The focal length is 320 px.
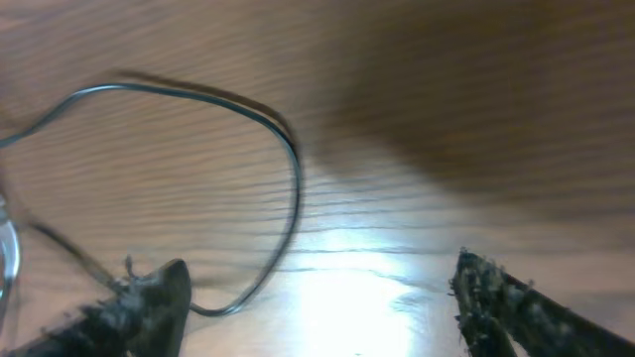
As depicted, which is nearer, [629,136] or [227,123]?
[629,136]

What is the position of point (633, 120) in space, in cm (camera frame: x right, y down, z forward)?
(11.4, -2.0, 11.4)

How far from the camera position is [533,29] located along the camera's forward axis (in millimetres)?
119

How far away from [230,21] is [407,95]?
0.092 meters

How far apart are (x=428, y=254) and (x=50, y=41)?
9.64 inches

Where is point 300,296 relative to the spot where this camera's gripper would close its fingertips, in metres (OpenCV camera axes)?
(-0.007, 0.026, 0.069)

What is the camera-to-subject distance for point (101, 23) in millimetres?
179

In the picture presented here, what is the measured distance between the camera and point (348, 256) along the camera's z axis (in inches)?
6.04

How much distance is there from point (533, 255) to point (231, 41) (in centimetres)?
16.5

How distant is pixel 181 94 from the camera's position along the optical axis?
16.9 cm

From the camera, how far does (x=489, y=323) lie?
0.088 m

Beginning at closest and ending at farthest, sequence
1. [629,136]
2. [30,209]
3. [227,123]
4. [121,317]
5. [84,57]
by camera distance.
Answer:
[121,317] < [629,136] < [227,123] < [84,57] < [30,209]

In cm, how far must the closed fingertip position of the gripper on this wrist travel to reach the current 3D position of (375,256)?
6.2

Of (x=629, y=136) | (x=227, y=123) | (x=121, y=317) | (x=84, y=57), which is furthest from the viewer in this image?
(x=84, y=57)

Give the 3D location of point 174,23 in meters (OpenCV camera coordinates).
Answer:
(-0.073, -0.080, 0.165)

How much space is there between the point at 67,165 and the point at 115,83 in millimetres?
66

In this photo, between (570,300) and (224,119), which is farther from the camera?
(224,119)

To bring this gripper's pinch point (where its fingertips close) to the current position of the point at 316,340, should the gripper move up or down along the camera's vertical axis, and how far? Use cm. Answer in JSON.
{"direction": "down", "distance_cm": 4.9}

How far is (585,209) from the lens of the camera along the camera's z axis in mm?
122

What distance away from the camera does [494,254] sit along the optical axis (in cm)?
13.4

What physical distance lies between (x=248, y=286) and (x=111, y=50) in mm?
152

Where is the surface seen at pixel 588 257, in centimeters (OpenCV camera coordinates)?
(10.7, 3.1, 12.4)

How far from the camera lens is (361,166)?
14.6 centimetres

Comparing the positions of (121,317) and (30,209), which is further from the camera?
(30,209)

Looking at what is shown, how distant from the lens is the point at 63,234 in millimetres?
211

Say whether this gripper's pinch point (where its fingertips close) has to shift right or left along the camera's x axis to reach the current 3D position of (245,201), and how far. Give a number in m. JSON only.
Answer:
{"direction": "left", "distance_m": 0.035}

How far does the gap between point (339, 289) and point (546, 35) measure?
136 millimetres
